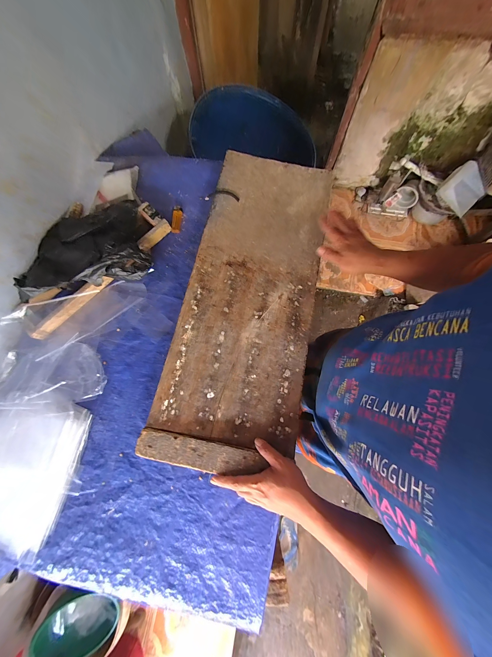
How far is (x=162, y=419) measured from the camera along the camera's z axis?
1.439ft

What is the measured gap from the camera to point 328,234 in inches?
19.39

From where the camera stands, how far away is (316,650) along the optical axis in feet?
3.279

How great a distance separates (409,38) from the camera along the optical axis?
88.2 cm

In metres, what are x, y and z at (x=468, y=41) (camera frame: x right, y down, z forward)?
(0.867, -1.119, 0.854)

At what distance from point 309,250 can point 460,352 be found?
40.0cm

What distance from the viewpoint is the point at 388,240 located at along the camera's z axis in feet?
4.849

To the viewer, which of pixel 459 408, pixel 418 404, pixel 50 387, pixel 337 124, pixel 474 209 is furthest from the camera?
pixel 337 124

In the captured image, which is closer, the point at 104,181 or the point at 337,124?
the point at 104,181

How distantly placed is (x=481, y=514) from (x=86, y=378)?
2.071ft

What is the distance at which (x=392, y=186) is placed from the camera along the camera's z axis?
140.4 centimetres

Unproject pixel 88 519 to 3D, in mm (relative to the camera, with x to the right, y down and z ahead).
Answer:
(-319, 386, 442)

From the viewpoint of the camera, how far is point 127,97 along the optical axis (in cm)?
80.3

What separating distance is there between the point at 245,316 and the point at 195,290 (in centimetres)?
13.2

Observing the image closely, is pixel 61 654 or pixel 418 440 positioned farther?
pixel 61 654

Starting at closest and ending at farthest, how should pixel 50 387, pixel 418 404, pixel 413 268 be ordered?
pixel 418 404 < pixel 413 268 < pixel 50 387

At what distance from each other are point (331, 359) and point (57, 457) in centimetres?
58.2

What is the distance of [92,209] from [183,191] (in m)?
0.271

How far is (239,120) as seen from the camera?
932 mm

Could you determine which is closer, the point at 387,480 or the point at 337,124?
the point at 387,480

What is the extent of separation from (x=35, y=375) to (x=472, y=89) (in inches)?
76.92

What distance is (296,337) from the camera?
1.586 feet

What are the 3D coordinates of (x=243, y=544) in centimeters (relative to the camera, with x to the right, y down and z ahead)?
(-0.5, 41.3, 41.8)
